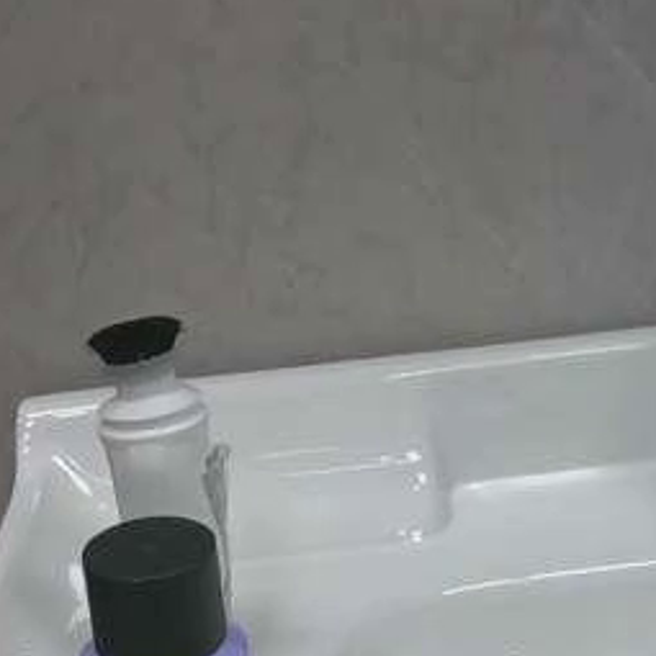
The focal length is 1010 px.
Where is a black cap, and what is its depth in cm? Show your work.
Position in the image: (150, 567)
Endpoints: (91, 603), (220, 585)
Size in the image = sqrt((220 - 91)**2 + (603 - 585)**2) = 130 px
True size ~ 3.2 cm
Distance from the camera = focal length * true size / size in the image = 1010 * 3.2 / 130 = 24.9 cm
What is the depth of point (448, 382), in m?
0.529
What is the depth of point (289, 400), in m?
0.532
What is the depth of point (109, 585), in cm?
24.0
